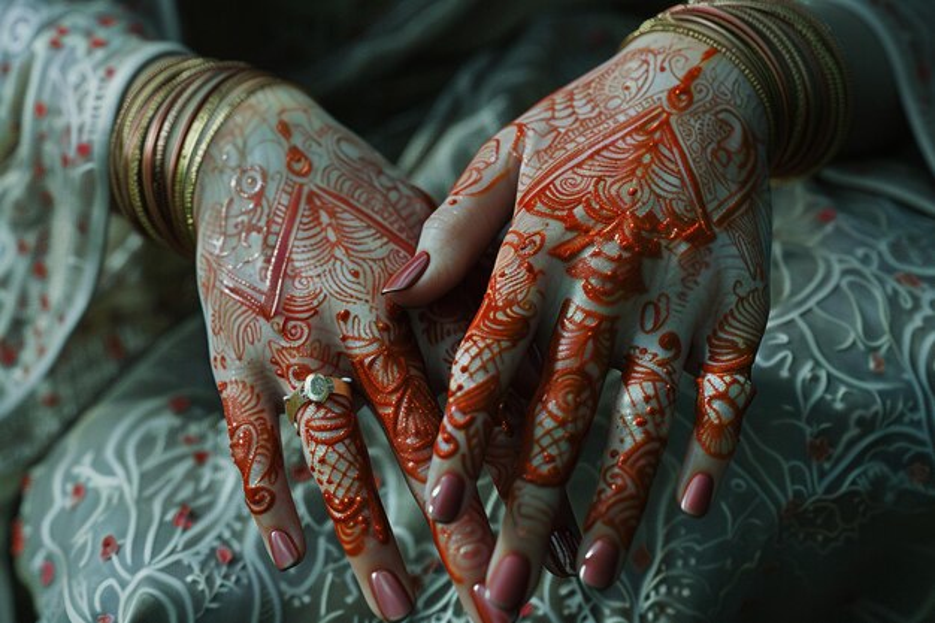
Operator: Say the depth of the gold bangle at (212, 130). Answer in a sentence.
Robot: The image puts the gold bangle at (212, 130) at a depth of 52.5 centimeters.
Operator: Tell me how far into the scene the spot at pixel (611, 14) sits, measured from the camera. Answer in a sentence.
Robot: Looking through the camera, the spot at pixel (611, 14) is about 68.1 centimeters away.
Operator: Estimate the distance between the camera and the ring. Answer in a sentence.
Robot: The ring has a depth from the camera of 46.3 centimeters.
Operator: quick q: the spot at pixel (63, 156) under 40 centimeters from the cam? (Y/N)
Robot: N
